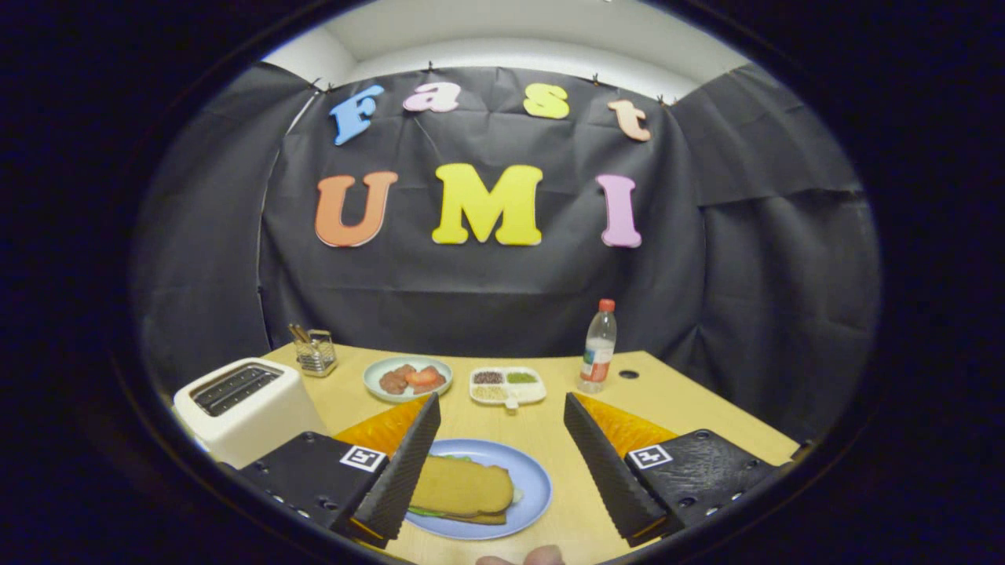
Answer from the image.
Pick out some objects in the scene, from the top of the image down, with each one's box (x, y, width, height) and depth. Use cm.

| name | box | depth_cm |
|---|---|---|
| yellow letter M | [432, 163, 111, 83] | 80.3 |
| orange letter U | [316, 171, 82, 76] | 71.8 |
| plastic bottle | [578, 299, 38, 95] | 48.3 |
| metal wire basket | [294, 330, 44, 47] | 43.7 |
| white plate | [364, 356, 88, 47] | 49.5 |
| white divided tray | [469, 366, 77, 44] | 48.1 |
| red tomato slice | [405, 366, 33, 20] | 51.7 |

